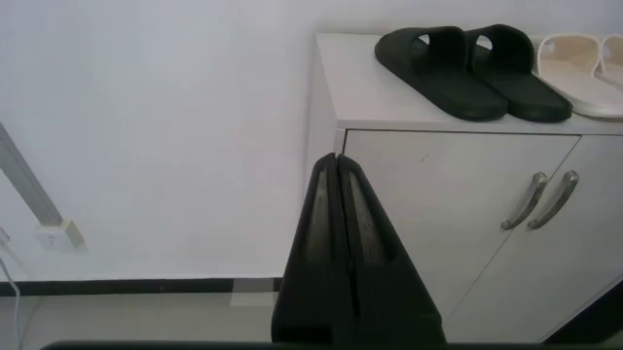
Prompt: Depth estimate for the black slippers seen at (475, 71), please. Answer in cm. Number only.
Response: 34.9

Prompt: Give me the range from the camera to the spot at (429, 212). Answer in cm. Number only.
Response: 36.2

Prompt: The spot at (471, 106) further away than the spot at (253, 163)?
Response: No

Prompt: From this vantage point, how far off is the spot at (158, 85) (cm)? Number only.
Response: 53.1

